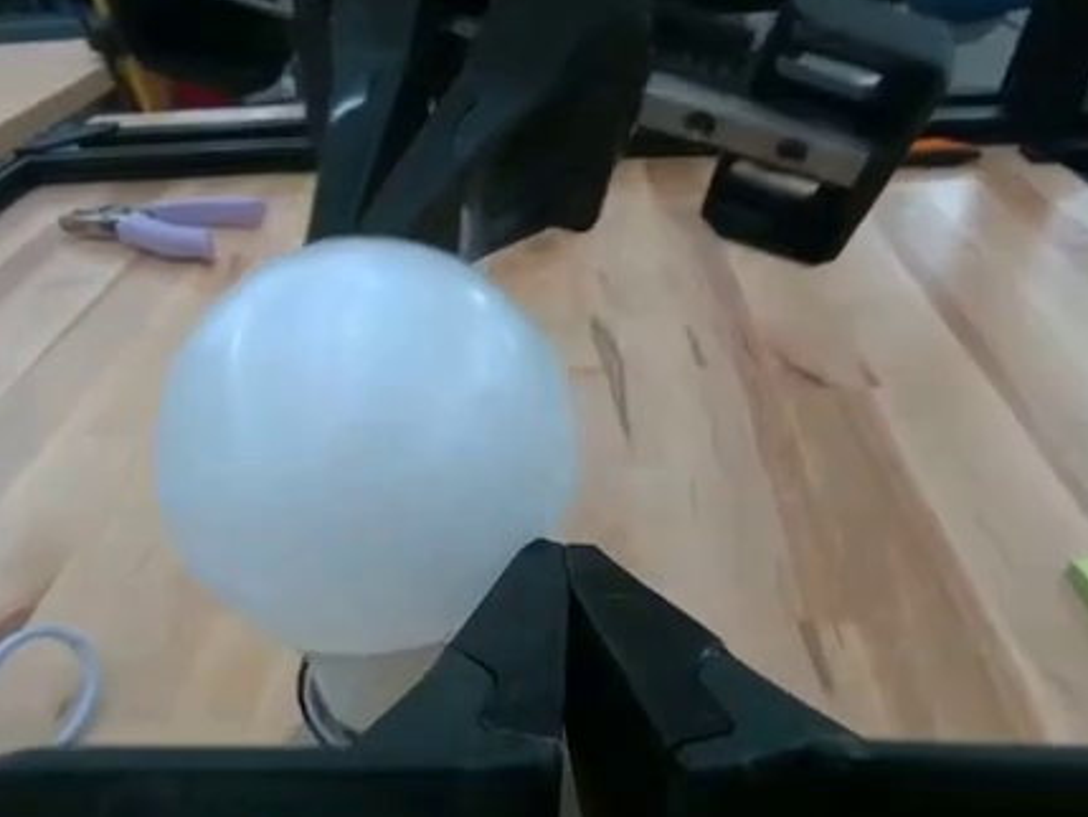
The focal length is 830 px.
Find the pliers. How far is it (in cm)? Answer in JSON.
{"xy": [161, 229], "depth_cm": 49.5}
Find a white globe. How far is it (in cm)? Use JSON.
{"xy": [369, 419], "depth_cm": 10.6}
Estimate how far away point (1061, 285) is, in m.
0.399
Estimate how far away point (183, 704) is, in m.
0.240
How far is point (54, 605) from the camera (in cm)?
27.4
